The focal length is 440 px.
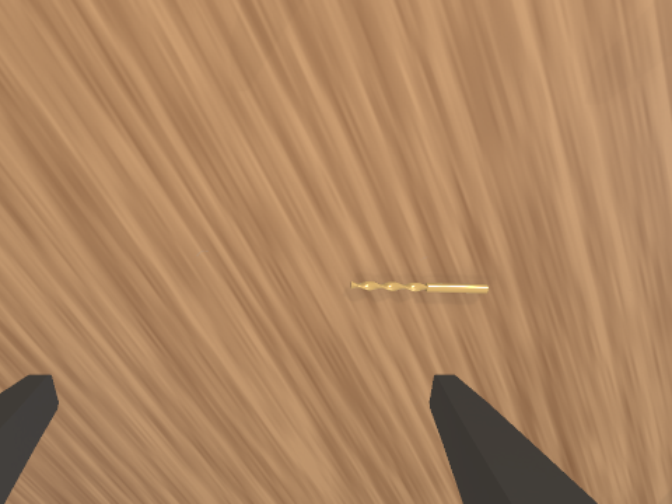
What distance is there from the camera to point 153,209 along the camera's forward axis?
0.14m

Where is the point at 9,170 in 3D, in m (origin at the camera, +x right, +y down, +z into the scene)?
(-0.105, -0.026, 0.132)

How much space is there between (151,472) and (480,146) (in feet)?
0.62

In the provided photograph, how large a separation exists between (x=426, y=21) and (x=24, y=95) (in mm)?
121

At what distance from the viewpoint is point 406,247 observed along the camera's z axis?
156mm

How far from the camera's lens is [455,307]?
0.17 m

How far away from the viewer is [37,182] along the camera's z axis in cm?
13.5

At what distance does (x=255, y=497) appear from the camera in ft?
0.65

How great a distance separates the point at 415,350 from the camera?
0.569 feet

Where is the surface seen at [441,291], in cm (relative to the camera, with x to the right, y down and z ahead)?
(3.7, 1.4, 16.0)

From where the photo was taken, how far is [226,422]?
18.0cm

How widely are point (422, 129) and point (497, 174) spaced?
0.03m

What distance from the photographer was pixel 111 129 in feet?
0.43

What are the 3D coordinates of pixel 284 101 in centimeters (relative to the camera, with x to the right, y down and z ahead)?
(-1.6, -4.6, 13.3)

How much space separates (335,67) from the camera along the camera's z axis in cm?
13.0

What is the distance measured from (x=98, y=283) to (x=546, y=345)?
170 millimetres
